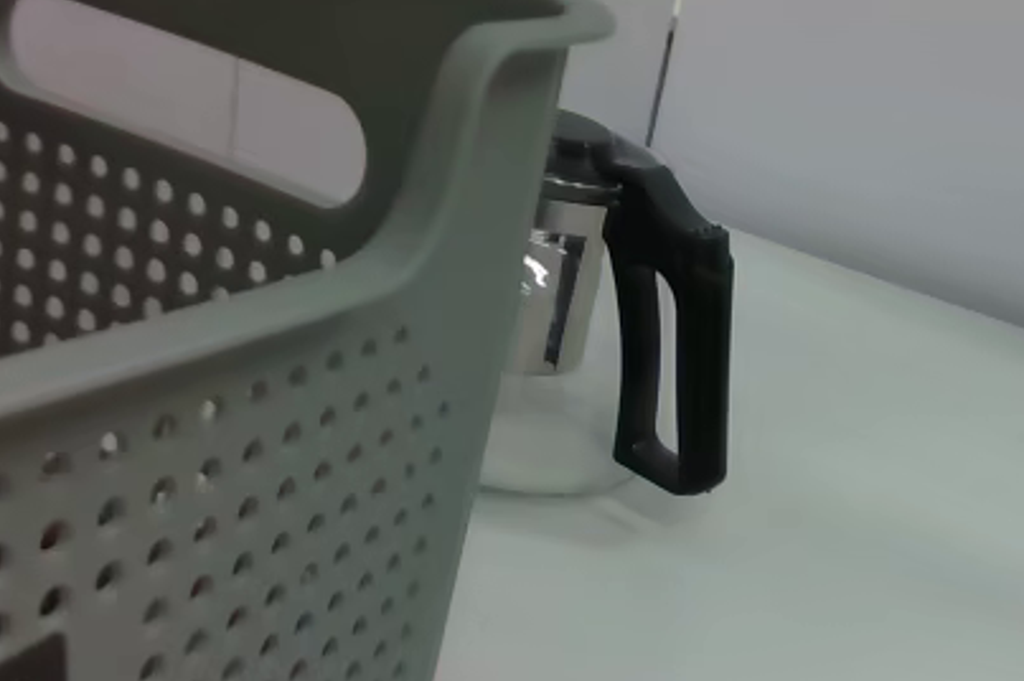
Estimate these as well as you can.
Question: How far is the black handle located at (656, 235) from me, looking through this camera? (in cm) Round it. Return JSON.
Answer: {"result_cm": 50}

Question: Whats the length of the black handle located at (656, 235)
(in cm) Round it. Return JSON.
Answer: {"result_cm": 11}

